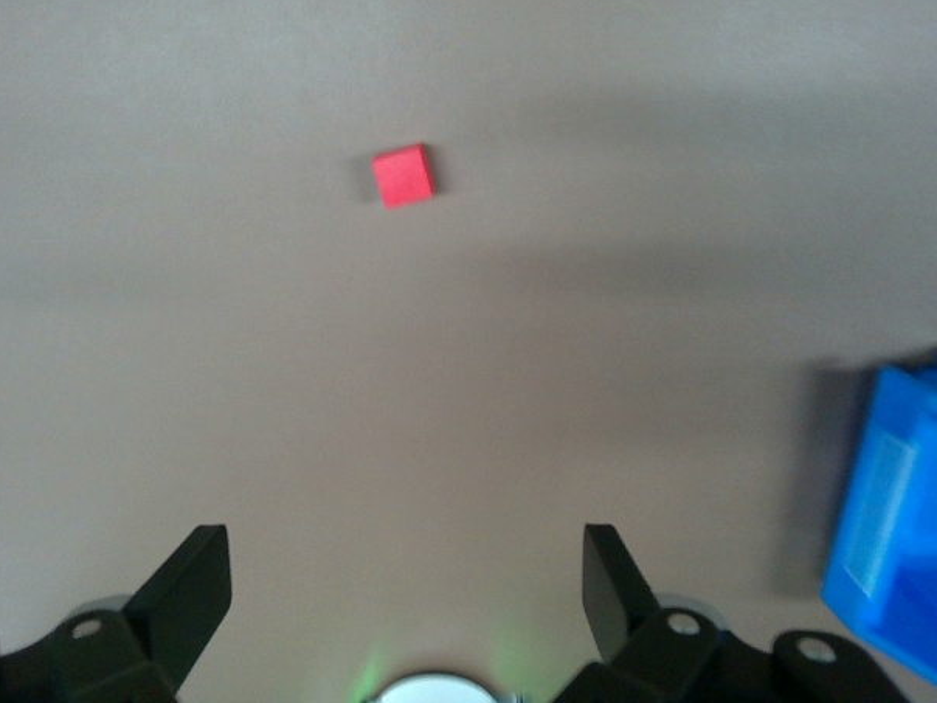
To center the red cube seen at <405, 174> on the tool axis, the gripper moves 2 centimetres to the left and 15 centimetres up.
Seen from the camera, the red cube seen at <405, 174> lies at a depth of 42 centimetres.
